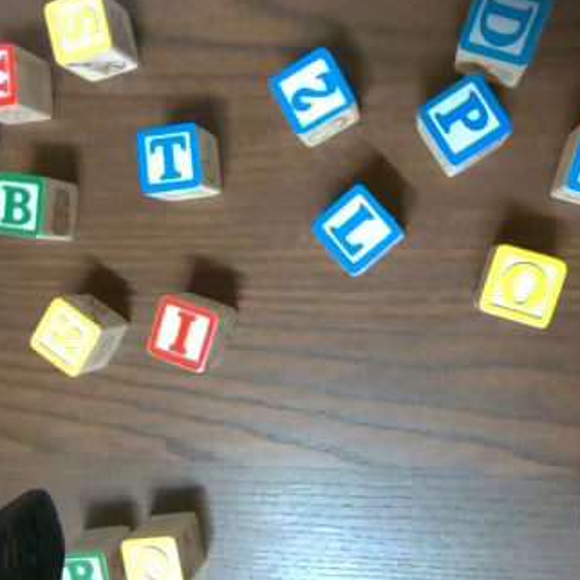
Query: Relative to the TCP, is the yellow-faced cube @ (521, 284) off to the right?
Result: yes
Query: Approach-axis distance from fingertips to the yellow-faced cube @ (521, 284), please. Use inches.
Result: about 6.3 inches
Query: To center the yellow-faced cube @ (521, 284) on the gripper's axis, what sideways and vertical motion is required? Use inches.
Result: right: 3.6 inches / down: 0.9 inches
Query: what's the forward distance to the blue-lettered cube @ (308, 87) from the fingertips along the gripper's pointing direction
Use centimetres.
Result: about 20.6 centimetres
